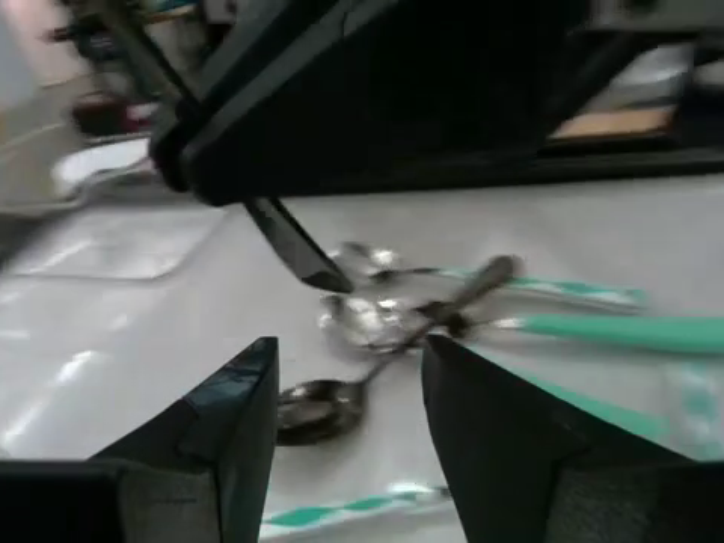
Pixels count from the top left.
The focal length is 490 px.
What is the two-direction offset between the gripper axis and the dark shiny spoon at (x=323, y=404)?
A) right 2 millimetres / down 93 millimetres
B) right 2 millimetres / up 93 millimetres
A
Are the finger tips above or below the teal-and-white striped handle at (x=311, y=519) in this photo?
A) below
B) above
B
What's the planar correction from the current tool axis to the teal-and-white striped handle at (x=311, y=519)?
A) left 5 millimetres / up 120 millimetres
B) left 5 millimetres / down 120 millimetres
B
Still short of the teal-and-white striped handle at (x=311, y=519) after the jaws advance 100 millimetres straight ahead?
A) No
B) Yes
A
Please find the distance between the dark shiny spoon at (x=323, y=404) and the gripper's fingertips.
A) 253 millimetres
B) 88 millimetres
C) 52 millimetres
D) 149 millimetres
D
